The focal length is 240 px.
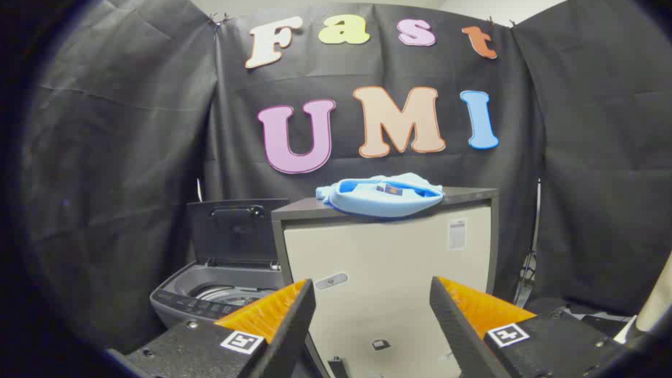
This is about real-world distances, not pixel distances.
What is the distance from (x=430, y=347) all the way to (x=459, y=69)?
1113 mm

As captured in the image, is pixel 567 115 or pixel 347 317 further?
pixel 567 115

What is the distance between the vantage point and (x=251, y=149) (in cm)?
88.2

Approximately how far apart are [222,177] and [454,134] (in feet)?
3.018

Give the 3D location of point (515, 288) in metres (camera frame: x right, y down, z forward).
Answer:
(0.912, 0.621, 0.873)

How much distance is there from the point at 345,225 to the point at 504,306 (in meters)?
0.262

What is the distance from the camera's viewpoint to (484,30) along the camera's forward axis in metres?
0.766

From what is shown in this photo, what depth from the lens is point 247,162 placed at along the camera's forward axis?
0.888 metres

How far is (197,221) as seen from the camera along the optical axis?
0.648 m

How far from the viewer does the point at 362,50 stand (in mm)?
808

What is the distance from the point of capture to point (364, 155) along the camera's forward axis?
816 mm

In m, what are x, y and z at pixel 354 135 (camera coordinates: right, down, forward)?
(0.061, -0.217, 0.823)

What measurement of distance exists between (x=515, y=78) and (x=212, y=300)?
1.551 metres

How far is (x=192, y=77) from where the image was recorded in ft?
2.392

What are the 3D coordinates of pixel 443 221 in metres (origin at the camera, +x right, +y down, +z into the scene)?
(0.163, 0.060, 0.336)

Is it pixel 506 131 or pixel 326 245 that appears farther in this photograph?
pixel 506 131

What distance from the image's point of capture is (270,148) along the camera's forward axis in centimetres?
87.1

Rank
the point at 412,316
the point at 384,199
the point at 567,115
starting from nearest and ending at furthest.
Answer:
the point at 384,199 → the point at 412,316 → the point at 567,115

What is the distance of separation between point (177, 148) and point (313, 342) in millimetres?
768

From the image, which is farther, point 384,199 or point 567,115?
point 567,115

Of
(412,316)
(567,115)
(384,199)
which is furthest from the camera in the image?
(567,115)

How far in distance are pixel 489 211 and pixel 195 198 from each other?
947 mm

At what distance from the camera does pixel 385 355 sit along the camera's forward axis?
35.5cm
